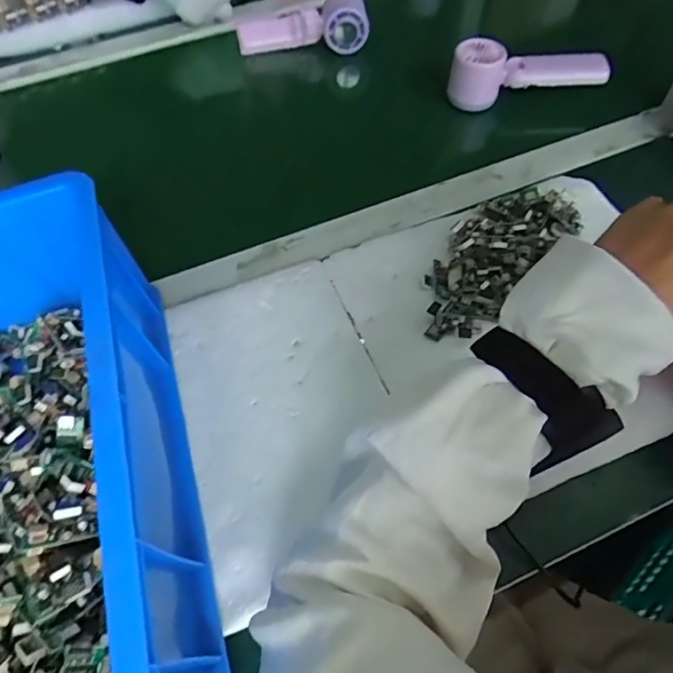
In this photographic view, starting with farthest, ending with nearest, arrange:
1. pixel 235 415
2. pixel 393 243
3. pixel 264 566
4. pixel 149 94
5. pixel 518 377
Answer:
pixel 149 94 → pixel 393 243 → pixel 235 415 → pixel 264 566 → pixel 518 377

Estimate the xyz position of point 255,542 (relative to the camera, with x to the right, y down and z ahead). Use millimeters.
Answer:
(-53, 134, 330)

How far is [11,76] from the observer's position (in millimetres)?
664

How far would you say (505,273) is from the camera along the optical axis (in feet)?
1.37

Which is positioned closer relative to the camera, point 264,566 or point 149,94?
point 264,566

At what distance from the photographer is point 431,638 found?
0.23 m

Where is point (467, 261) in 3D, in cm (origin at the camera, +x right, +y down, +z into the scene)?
(11.1, -6.4, 43.0)

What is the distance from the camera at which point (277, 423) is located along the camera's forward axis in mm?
374

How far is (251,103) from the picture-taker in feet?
2.38

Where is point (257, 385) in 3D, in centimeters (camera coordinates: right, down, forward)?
(-6.1, 3.8, 39.0)

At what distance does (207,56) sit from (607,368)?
67.4cm

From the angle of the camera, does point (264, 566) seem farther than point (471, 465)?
Yes

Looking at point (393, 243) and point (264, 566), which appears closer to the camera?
point (264, 566)

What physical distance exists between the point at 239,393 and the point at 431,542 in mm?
195

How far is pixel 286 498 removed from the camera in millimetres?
345

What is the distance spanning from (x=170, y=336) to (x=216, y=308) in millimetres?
44

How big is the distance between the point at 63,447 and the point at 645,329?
323 millimetres

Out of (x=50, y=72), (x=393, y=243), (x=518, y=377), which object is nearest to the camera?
(x=518, y=377)

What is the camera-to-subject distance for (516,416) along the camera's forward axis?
242 mm

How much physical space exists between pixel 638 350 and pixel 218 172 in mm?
810

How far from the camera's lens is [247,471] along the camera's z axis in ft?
1.17

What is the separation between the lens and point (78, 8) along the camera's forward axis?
2.168 feet

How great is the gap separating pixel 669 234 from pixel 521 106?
0.38 metres
